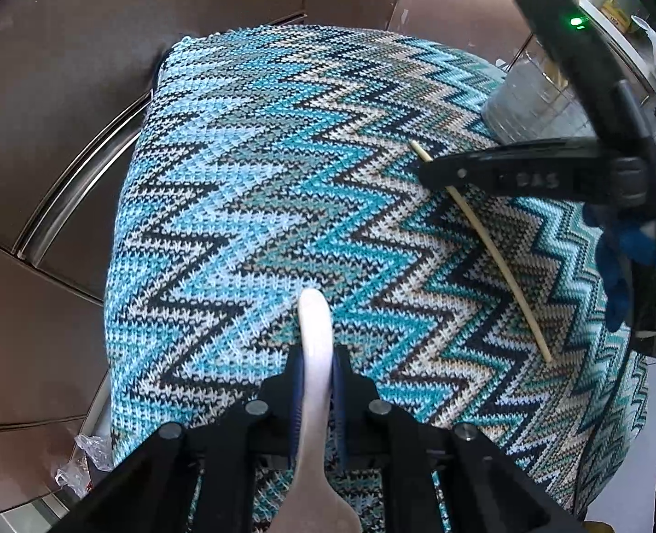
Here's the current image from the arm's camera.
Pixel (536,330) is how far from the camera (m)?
0.160 m
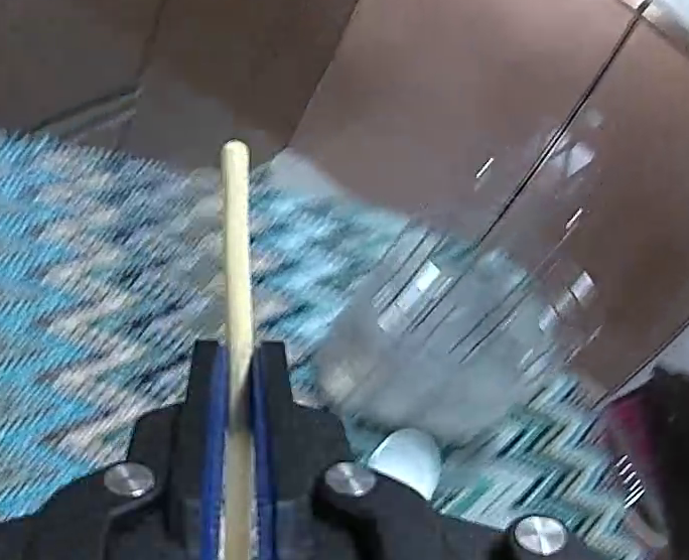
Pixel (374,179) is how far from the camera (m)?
1.270 m
